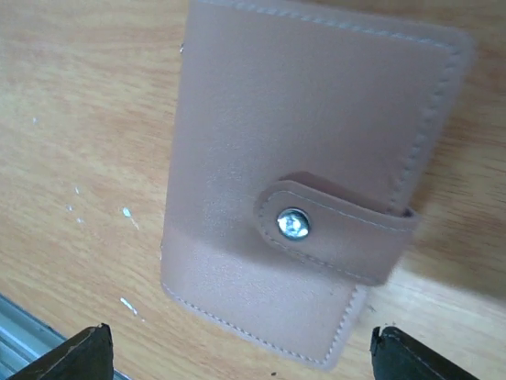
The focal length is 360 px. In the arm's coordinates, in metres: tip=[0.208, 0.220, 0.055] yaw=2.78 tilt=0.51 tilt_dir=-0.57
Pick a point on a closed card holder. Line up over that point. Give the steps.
Closed card holder: pixel (306, 184)
Going straight down, the gripper lands at: (279, 299)
Gap right in the picture ~ 0.008 m
Gap up in the picture ~ 0.039 m
Picture right, in the arm's axes = (cos(yaw), sin(yaw)) = (cos(2.78), sin(2.78)) = (-0.935, 0.354)
Picture up, in the arm's axes = (-sin(yaw), cos(yaw)) = (-0.354, -0.935)
Move = gap right * picture right + gap up * picture up = 0.008 * (-0.935, 0.354) + 0.039 * (-0.354, -0.935) = (-0.021, -0.034) m
Goal = tip + move = (0.208, 0.220) + (-0.021, -0.034) = (0.187, 0.186) m
Length of the move = sqrt((-0.021)**2 + (-0.034)**2) = 0.040 m
Already lined up (within 0.02 m)? 0.040 >= 0.02, so no
